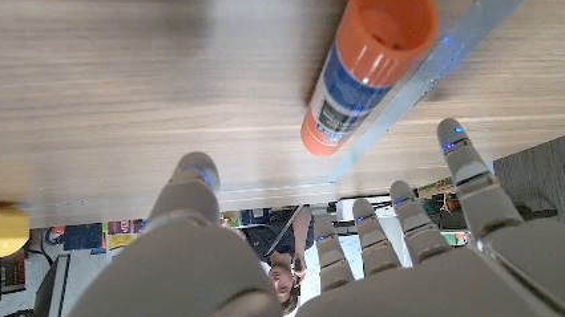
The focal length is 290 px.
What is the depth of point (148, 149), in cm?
21.7
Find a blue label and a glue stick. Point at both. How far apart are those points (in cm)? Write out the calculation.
Blue label: pixel (355, 96), depth ≈ 10.9 cm
Glue stick: pixel (388, 25), depth ≈ 9.7 cm
Gap in the image plane ≈ 2.0 cm
Depth gap = 10.9 - 9.7 = 1.2 cm
Distance = √(gap in the image plane² + depth gap²) = √(2.0² + 1.2²) = 2.3 cm
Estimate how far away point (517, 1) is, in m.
0.106
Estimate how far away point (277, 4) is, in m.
0.096
